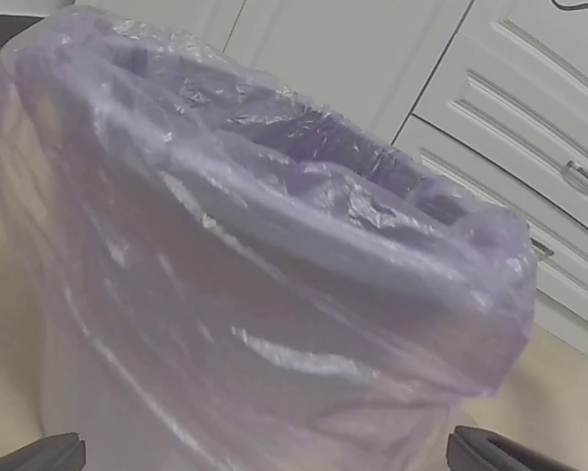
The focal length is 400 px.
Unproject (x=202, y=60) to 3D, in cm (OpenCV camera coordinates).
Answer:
(-5.7, -11.3, 23.9)

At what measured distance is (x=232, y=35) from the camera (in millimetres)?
755

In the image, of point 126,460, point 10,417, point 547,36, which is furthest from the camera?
point 547,36

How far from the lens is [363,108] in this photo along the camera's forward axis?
780 mm

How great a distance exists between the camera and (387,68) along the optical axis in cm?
74.3

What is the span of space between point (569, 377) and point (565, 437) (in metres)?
0.240

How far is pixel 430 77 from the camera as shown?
731mm

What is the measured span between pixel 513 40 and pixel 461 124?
197mm

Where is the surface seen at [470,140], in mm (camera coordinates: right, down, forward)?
(355, -189, 753)

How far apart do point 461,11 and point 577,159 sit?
0.379 meters

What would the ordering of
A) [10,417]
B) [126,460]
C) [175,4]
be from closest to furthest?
[126,460]
[10,417]
[175,4]

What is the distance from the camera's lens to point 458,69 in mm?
711

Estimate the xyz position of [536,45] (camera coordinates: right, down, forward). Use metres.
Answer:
(0.480, -0.369, 0.672)

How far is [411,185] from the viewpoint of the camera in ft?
0.841

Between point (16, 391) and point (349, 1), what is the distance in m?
0.798

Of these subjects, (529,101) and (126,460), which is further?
(529,101)

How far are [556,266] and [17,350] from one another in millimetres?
989

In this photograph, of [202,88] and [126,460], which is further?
[202,88]

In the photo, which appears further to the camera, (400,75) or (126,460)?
(400,75)

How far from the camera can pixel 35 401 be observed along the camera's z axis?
9.26 inches

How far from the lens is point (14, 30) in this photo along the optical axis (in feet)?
2.734

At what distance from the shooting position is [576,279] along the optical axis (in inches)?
32.26

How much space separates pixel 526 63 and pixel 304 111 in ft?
2.124
